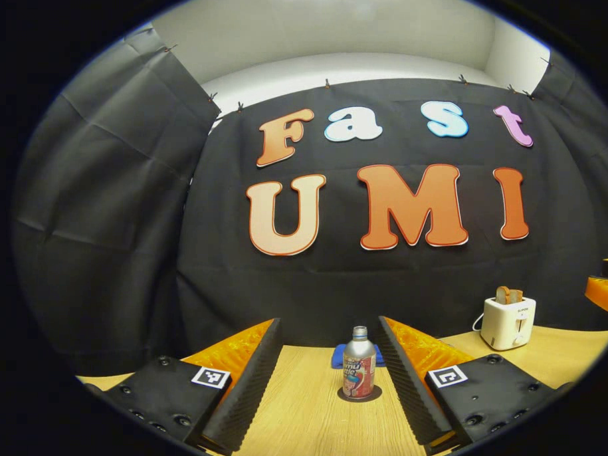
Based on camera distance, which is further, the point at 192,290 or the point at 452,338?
the point at 192,290

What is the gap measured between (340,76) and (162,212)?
4.342 feet

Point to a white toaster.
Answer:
[507, 322]

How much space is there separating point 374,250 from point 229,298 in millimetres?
555

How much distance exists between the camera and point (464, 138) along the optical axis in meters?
0.582

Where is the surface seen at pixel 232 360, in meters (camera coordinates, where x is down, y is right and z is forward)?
(0.078, -0.040, 0.087)

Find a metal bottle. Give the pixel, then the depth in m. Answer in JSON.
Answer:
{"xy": [360, 371], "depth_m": 0.287}

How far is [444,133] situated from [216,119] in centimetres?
126.8

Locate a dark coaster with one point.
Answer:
(355, 399)

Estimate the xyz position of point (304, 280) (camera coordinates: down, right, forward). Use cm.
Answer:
(20.0, 0.0, 70.0)

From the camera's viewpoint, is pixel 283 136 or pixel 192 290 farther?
pixel 283 136

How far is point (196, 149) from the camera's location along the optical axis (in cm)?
94.7

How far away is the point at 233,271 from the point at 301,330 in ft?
1.130

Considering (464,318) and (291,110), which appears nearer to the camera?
(464,318)

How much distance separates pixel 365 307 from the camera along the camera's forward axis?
0.624 meters

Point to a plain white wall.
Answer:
[378, 66]

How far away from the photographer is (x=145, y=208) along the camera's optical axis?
0.636 meters

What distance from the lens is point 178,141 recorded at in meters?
0.821

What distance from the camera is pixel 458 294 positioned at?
20.16 inches

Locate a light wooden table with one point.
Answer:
[311,414]

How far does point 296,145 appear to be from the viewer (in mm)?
852

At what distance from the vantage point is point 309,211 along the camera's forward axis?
742 millimetres
